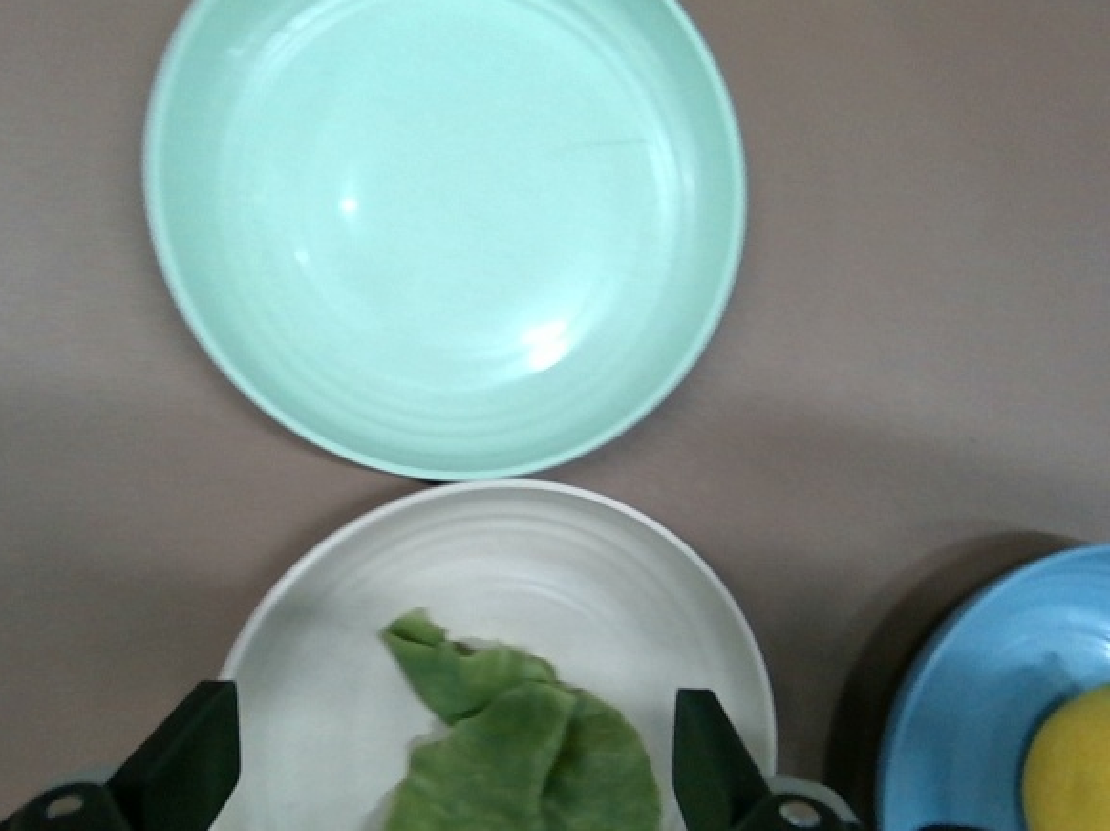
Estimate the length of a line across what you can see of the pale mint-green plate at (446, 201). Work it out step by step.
Physical size ~ 19.6 cm
Opposite edges: (151, 228), (742, 228)
Size in the image = 742 - 151 = 591 px
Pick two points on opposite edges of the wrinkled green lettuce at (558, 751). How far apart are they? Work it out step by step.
Physical size ~ 8.4 cm
Opposite edges: (412, 753), (643, 751)
Size in the image = sqrt((643 - 412)**2 + (753 - 751)**2) = 231 px
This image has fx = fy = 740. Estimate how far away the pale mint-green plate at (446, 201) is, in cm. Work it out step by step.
Depth = focal length * physical size / size in the image = 740 * 19.6 / 591 = 24.5 cm
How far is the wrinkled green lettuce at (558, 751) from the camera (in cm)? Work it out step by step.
Depth = focal length * physical size / size in the image = 740 * 8.4 / 231 = 26.9 cm
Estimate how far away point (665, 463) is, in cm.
28.5
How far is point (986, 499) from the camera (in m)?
0.31
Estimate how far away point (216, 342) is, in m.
0.23
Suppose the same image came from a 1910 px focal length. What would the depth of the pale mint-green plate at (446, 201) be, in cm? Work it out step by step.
Depth = focal length * physical size / size in the image = 1910 * 19.6 / 591 = 63.3 cm
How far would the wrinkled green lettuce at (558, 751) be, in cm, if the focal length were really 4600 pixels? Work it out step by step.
Depth = focal length * physical size / size in the image = 4600 * 8.4 / 231 = 167.3 cm
